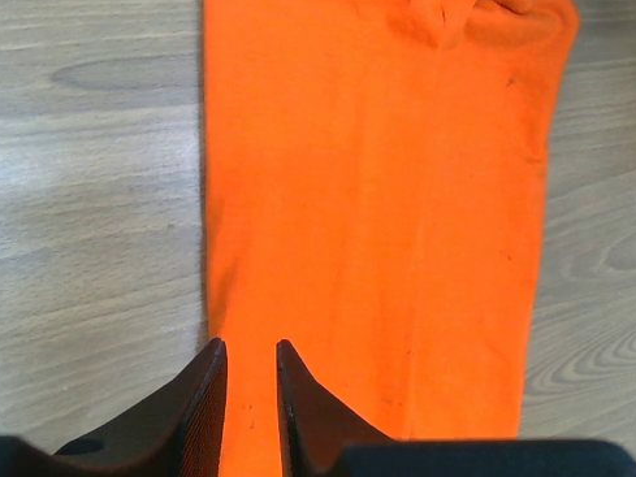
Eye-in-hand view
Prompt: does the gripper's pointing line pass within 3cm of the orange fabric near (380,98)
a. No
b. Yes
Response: a. No

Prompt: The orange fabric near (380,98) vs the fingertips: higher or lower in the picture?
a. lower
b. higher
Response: b. higher

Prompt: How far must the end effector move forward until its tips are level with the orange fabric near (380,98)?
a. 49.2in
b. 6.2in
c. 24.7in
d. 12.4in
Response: b. 6.2in

